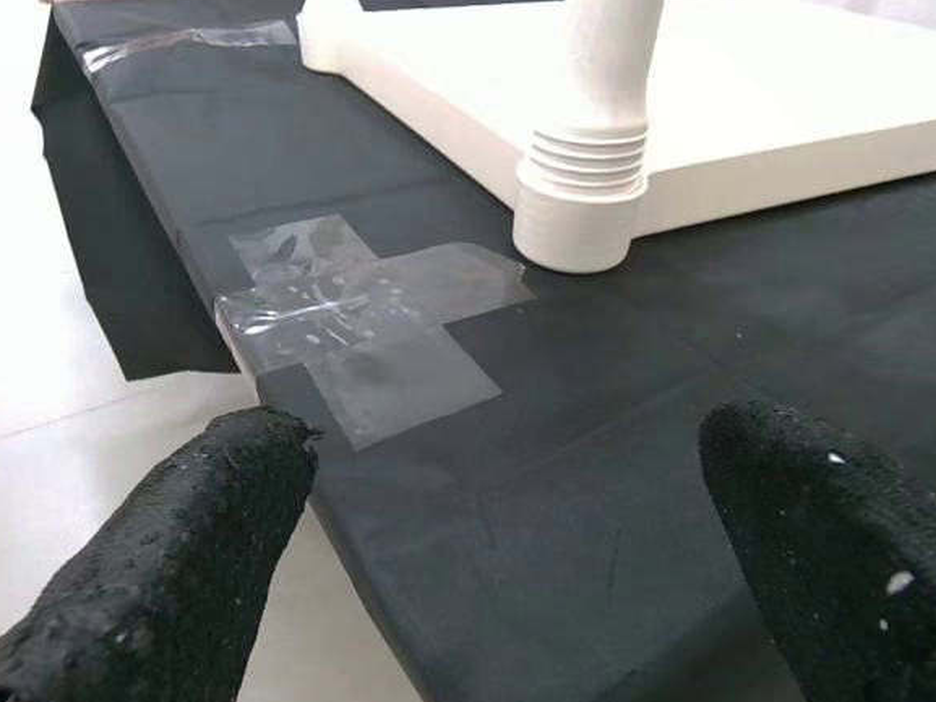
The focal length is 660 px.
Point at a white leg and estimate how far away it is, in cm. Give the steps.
Location: (581, 172)
Edge pixels: (537, 122), (645, 132)
Apparent size = √((645 − 537)² + (132 − 122)²) = 108 px
Actual size ≈ 4.2 cm
Distance from the camera = focal length × actual size ÷ apparent size = 660 × 4.2 ÷ 108 = 25.7 cm
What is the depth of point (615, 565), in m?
0.175
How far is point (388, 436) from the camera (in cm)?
20.6
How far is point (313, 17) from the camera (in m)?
0.491
